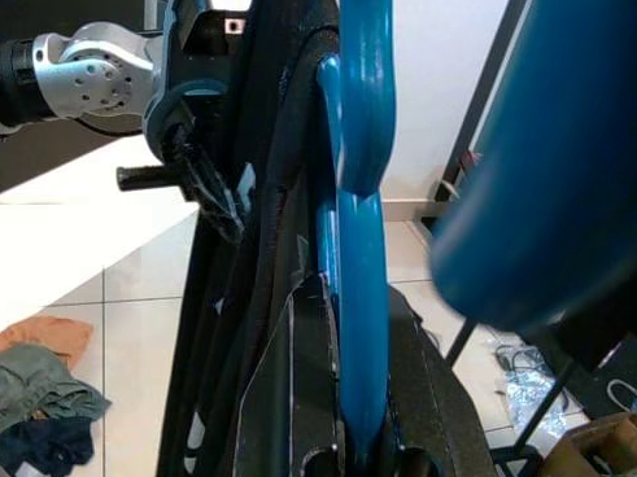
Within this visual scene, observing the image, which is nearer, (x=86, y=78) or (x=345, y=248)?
(x=345, y=248)

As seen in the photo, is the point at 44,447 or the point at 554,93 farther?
the point at 44,447

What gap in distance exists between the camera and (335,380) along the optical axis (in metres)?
0.071

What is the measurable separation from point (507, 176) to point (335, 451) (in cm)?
4.8

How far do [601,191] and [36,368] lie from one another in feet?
4.169

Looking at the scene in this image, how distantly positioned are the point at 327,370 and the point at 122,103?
1.096 feet

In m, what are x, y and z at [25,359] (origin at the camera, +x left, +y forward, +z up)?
(0.643, 1.135, -0.265)

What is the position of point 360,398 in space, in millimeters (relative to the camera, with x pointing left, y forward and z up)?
(-5, 68, -20)

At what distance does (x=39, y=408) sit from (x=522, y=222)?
1.209 meters

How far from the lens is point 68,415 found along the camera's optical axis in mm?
1081

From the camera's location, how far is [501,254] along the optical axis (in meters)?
0.086

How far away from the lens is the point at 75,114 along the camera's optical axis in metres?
0.370

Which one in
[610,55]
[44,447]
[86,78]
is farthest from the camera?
[44,447]

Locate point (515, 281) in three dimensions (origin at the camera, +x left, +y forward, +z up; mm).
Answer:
(-32, 87, -7)

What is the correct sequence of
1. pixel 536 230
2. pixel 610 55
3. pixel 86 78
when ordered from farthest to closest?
pixel 86 78, pixel 536 230, pixel 610 55

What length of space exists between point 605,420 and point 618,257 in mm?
1184

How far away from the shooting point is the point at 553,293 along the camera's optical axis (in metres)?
0.089

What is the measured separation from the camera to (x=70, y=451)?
1.038m

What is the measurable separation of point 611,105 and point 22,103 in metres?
0.392

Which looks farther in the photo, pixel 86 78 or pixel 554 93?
pixel 86 78

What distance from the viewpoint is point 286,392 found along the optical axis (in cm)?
6.9

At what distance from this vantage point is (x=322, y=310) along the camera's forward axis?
84 mm

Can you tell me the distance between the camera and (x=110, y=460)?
104.8cm
